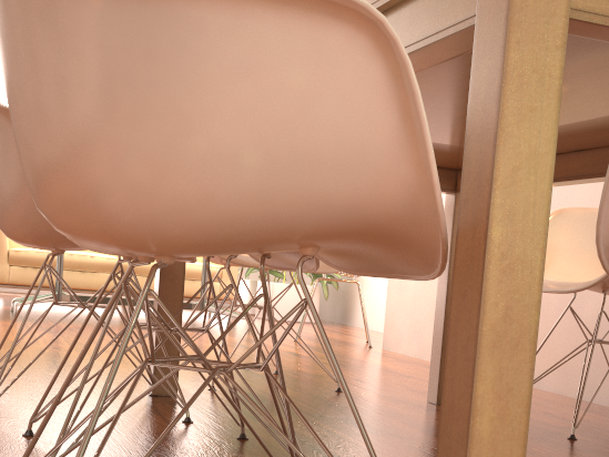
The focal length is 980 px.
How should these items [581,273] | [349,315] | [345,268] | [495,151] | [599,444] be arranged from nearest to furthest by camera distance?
[495,151] < [345,268] < [599,444] < [581,273] < [349,315]

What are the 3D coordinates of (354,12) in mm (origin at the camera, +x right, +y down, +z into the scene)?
(55, -227, 1084)

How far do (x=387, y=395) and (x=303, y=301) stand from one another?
2.21 m

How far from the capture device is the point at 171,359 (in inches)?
52.2

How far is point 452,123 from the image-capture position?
2.36 meters

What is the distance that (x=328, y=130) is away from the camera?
112 cm

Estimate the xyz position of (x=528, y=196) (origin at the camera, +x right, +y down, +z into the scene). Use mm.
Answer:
(245, -35, 1074)

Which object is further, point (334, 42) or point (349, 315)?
point (349, 315)

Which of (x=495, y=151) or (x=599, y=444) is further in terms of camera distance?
(x=599, y=444)

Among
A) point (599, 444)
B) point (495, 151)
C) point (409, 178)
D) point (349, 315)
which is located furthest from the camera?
point (349, 315)

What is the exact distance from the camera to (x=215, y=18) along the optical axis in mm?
1066

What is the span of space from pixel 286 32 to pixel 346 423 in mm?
1758

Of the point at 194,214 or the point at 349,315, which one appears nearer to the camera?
the point at 194,214

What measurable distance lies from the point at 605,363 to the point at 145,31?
2.95m

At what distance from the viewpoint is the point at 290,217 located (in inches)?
45.7

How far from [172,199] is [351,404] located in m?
0.34

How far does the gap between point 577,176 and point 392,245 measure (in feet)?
4.92

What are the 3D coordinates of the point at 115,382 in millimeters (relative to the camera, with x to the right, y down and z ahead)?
(-616, 501, 3204)

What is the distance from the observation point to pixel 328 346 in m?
1.24

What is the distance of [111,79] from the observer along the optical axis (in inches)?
42.6

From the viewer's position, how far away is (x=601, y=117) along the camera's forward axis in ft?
6.86

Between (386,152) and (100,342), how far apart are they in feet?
2.87

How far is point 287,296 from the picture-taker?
7964mm
